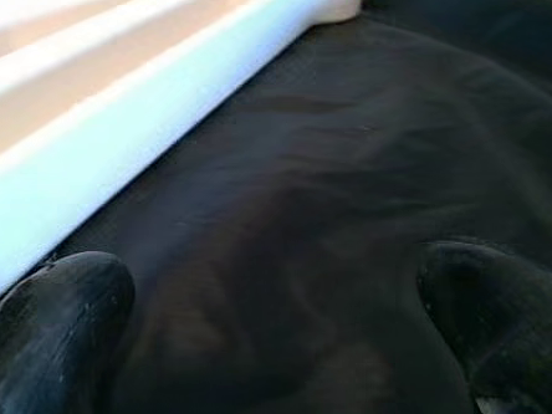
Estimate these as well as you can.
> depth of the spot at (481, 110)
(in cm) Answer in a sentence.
The distance between the lens and the spot at (481, 110) is 22 cm.
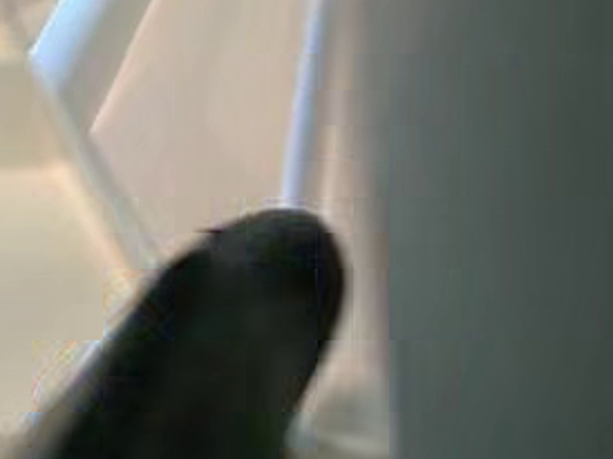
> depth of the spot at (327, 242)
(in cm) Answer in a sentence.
The distance between the lens and the spot at (327, 242) is 10 cm.
